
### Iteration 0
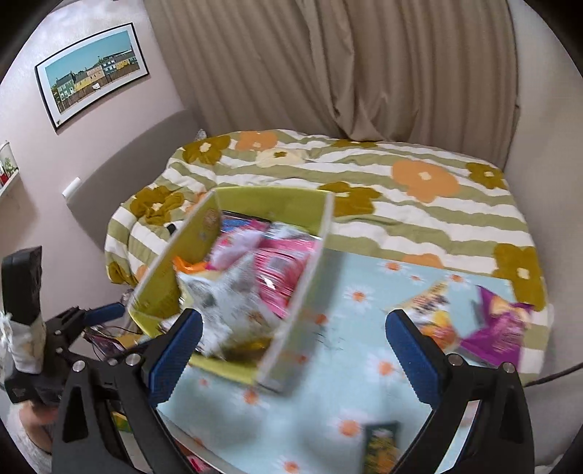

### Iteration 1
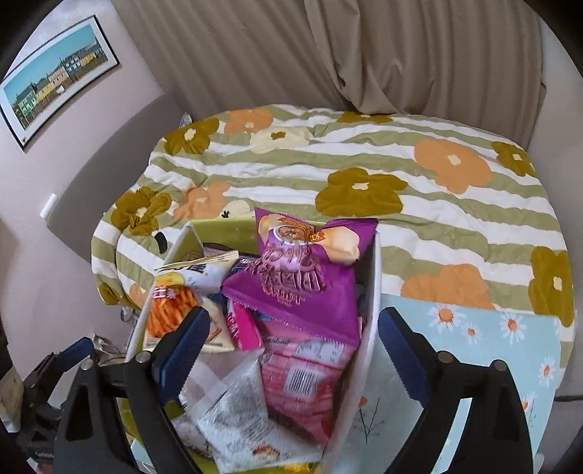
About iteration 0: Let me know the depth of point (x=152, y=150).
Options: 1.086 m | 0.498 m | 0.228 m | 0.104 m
1.086 m
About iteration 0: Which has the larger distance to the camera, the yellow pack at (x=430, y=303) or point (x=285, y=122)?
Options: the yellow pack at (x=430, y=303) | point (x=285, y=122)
point (x=285, y=122)
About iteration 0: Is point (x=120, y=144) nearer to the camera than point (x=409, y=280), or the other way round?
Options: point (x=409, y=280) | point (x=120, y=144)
point (x=409, y=280)
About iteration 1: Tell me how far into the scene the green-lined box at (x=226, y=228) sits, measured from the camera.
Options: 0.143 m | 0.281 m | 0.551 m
0.281 m
